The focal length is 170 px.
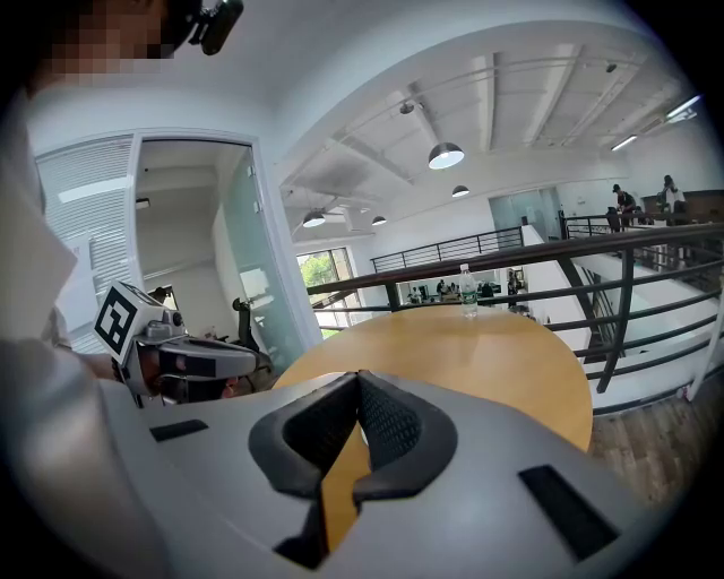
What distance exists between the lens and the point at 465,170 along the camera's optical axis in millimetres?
4632

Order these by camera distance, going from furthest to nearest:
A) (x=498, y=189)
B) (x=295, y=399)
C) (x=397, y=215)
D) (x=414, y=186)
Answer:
(x=397, y=215), (x=414, y=186), (x=498, y=189), (x=295, y=399)

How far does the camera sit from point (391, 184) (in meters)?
5.40

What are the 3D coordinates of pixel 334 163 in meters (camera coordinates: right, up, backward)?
(-0.626, 2.850, -3.494)

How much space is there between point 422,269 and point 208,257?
12.099 ft

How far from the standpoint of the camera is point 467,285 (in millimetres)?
649

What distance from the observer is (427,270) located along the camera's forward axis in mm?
899

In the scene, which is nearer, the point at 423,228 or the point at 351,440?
the point at 351,440

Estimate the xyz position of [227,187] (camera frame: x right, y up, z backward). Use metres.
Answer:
(-1.514, 1.109, -1.490)

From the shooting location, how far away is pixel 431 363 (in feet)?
1.59

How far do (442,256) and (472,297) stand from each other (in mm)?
6212

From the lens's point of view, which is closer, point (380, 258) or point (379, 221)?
point (379, 221)

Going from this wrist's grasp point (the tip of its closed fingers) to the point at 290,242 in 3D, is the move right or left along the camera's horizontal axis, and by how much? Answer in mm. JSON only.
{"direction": "left", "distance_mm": 574}

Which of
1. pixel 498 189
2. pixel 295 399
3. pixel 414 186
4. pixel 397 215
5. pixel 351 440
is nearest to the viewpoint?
pixel 295 399

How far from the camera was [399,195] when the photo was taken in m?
6.17

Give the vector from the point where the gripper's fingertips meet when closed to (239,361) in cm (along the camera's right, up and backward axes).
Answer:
(-12.0, -2.8, -4.1)

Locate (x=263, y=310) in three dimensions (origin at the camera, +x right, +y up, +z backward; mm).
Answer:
(-1030, -275, -1639)

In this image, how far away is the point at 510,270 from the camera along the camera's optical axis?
4.54 m

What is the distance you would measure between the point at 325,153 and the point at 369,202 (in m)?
3.07

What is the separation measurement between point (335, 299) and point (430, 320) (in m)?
5.35

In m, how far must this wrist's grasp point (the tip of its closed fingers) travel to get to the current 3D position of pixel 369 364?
0.52

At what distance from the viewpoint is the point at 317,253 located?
5903mm

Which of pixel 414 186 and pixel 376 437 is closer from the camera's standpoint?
pixel 376 437

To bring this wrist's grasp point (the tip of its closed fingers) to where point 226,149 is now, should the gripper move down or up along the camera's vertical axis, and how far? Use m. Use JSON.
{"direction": "up", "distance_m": 1.248}

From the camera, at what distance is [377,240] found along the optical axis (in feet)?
23.61

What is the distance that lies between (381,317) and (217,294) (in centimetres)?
338.5

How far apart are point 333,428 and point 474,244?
688.6 cm
